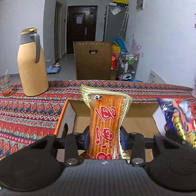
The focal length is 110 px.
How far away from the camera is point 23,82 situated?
444mm

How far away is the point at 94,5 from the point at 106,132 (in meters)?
4.95

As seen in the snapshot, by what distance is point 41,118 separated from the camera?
14.24 inches

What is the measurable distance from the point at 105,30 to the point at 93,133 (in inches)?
118.20

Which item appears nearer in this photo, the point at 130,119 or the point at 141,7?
the point at 130,119

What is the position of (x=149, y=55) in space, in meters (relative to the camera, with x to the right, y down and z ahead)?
(0.769, -0.640, 1.479)

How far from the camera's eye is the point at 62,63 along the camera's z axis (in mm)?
3319

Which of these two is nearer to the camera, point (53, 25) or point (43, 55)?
point (43, 55)

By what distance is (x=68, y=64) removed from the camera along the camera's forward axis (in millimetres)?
3294

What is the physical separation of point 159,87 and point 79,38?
14.550 ft

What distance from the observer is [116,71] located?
1.92 m

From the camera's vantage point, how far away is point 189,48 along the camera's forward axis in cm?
69.0

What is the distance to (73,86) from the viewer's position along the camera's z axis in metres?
0.56

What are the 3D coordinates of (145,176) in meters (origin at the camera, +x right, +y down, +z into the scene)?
(0.023, 0.040, 0.043)

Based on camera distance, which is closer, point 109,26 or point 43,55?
point 43,55

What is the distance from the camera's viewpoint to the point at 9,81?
18.20 inches

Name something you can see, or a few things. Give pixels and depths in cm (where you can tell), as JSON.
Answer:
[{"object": "open cardboard box", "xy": [139, 125], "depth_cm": 36.2}, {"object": "glass", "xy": [4, 85]}, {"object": "yellow thermos", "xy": [31, 63], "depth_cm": 40.2}, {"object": "patterned tablecloth", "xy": [24, 111], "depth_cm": 38.5}]

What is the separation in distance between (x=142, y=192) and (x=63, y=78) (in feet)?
8.44
